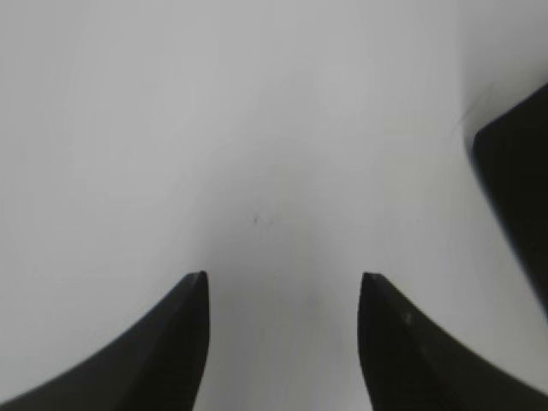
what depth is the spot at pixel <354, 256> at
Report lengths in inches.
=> 10.2 in, roughly.
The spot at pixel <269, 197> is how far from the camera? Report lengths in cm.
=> The camera is 27.3 cm from the spot at pixel <269, 197>.
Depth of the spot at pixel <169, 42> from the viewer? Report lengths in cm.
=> Depth: 31.6 cm.
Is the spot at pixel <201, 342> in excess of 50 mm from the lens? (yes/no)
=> Yes.
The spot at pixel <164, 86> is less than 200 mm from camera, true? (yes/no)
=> No.
